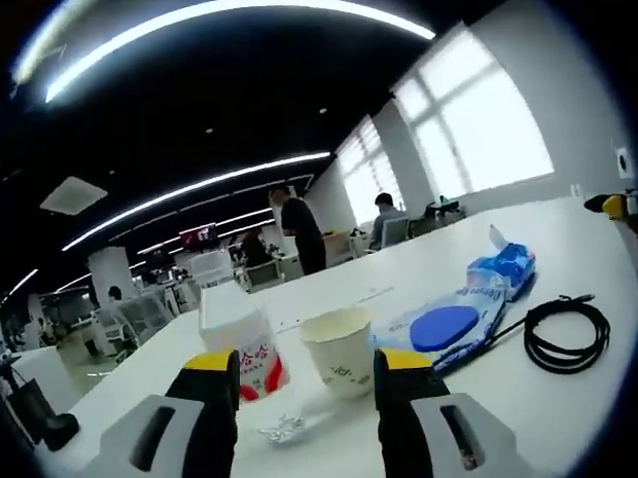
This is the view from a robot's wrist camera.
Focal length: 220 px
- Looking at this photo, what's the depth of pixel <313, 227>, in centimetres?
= 317.7
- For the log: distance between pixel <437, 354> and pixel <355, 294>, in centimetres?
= 36.5
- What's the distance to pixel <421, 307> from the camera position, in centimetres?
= 29.9
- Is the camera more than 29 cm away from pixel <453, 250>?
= yep
